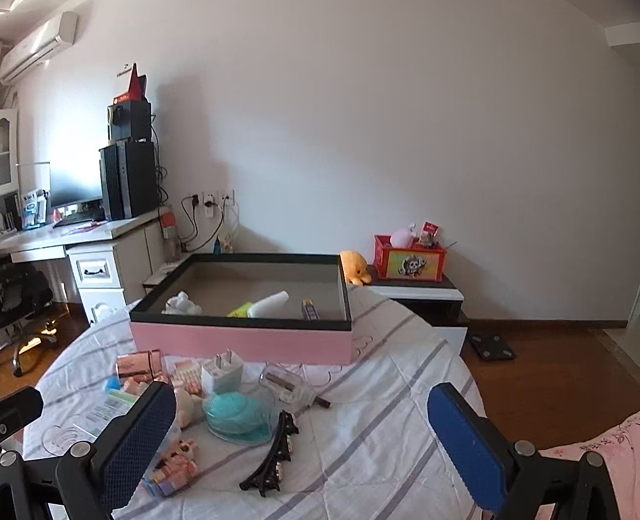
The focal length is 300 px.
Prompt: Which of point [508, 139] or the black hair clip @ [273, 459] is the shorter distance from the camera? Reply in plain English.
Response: The nearer one is the black hair clip @ [273, 459].

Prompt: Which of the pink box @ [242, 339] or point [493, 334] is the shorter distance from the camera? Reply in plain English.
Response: The nearer one is the pink box @ [242, 339].

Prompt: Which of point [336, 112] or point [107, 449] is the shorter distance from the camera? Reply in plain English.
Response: The nearer one is point [107, 449].

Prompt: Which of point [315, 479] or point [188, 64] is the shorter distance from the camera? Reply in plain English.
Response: The nearer one is point [315, 479].

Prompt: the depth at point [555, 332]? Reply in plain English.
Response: Roughly 1.7 m from the viewpoint.

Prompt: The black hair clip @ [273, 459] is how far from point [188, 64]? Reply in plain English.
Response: Estimated: 1.8 m.

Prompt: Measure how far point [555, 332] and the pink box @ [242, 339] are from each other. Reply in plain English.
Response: ~2.3 m

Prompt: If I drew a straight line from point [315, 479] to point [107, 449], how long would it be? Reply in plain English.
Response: Around 0.2 m, point to point.

